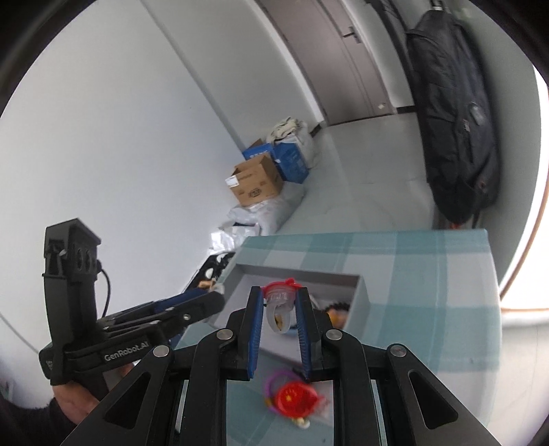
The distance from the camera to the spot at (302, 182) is 146 cm.
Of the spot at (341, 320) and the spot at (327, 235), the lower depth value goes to the spot at (341, 320).
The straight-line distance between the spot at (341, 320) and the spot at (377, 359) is 16 cm.
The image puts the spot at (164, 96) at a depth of 86 cm.
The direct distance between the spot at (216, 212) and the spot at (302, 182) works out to 63 cm.
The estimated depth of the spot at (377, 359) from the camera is 6 cm.
